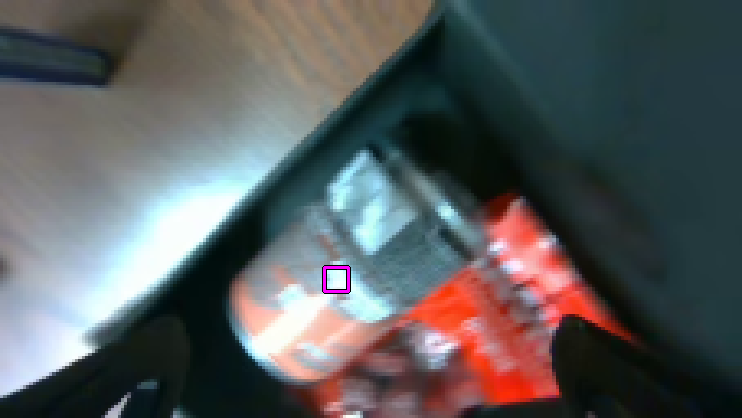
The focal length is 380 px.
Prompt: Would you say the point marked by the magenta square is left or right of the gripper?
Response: Left

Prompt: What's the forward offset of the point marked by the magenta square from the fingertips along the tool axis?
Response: Roughly 5.2 cm

